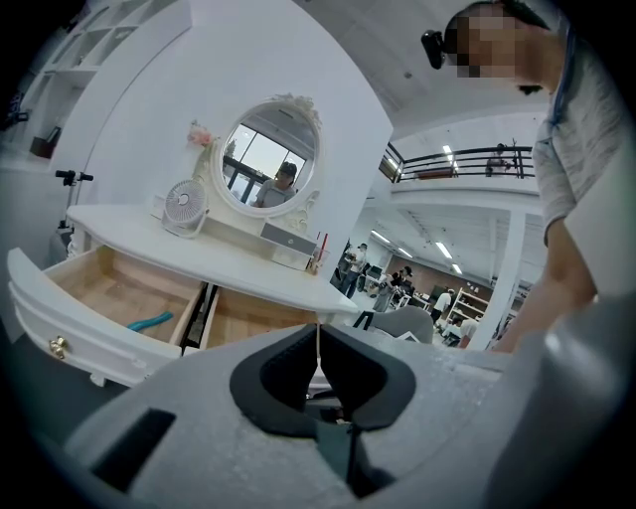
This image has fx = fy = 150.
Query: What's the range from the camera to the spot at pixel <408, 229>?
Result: 409.9 cm
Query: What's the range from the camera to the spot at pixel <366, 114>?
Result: 80.0 cm
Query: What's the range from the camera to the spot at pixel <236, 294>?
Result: 39.7 cm
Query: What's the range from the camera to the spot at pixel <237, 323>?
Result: 36.7 cm
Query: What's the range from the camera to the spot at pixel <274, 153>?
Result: 67.9 cm
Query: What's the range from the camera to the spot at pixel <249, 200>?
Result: 68.2 cm
